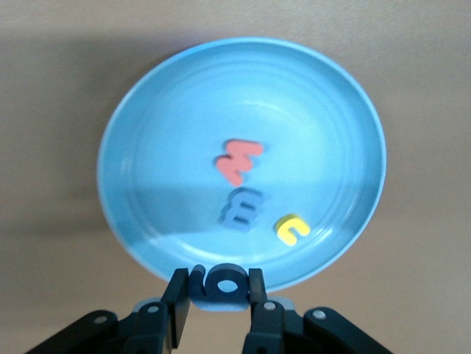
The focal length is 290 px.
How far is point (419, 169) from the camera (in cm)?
23.1
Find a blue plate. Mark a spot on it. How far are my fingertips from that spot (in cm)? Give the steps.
Where the fingertips would meet: at (218, 282), depth: about 16.4 cm
Blue plate: at (275, 94), depth: about 18.7 cm
Ahead = object depth - fingertip depth = 18.7 - 16.4 = 2.3 cm
Right of the fingertips: about 3.6 cm
Down from the fingertips: about -11.5 cm
Total distance = sqrt(ahead^2 + right^2 + down^2) = sqrt(2.3^2 + 3.6^2 + (-11.5)^2) = 12.3 cm
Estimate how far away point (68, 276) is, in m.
0.253
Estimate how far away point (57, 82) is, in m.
0.182
